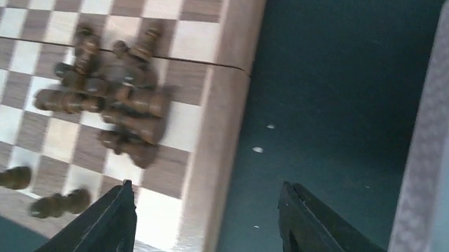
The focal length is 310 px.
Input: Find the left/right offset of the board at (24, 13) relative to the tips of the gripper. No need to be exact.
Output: left 16 cm
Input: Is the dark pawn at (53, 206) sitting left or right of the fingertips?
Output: left
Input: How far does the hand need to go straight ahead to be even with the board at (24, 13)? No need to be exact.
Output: 21 cm
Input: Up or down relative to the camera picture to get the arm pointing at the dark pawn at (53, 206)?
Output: down
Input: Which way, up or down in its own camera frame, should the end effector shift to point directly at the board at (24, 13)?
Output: up
